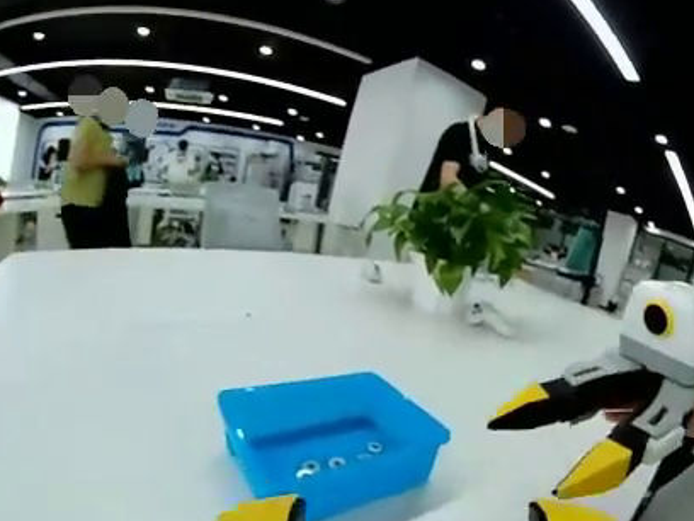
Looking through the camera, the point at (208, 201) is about 165.3 cm away.
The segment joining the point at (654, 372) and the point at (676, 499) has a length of 18.4 cm.
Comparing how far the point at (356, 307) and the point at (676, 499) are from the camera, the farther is the point at (356, 307).
